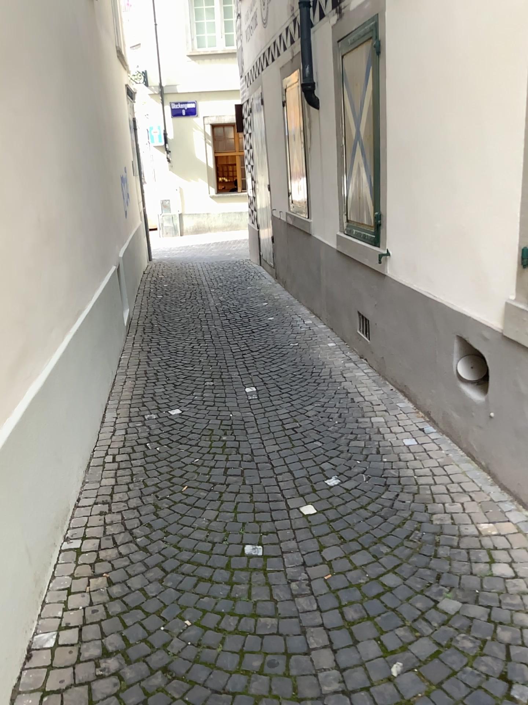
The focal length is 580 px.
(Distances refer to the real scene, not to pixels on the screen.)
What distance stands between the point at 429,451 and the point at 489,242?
1.21 m

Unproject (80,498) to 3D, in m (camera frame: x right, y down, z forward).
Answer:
(-0.92, 0.77, 2.94)

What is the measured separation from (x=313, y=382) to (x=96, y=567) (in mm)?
2441

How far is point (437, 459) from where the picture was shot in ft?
10.5

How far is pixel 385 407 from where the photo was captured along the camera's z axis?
13.0 ft

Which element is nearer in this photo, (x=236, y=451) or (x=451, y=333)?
(x=451, y=333)

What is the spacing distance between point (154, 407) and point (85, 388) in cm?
79

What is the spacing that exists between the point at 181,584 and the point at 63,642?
0.49m

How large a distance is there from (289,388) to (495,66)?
2.60m

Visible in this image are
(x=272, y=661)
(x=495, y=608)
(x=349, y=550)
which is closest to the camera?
(x=272, y=661)

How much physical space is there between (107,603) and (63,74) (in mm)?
3196

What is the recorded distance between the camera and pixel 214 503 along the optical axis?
9.64ft

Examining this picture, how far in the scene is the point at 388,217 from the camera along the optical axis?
406cm

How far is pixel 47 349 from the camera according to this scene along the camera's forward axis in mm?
2680

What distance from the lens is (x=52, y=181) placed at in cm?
312

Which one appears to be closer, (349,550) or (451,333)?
(349,550)

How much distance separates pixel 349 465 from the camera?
325cm

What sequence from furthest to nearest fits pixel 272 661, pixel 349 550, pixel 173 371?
pixel 173 371
pixel 349 550
pixel 272 661

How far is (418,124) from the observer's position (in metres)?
3.37

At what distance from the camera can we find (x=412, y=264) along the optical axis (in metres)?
3.70

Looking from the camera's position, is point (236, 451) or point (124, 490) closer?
point (124, 490)

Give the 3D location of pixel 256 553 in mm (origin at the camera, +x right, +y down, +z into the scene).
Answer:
(-31, 905, 2535)

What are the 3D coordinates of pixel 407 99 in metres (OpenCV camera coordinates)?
(0.86, -1.47, 3.49)
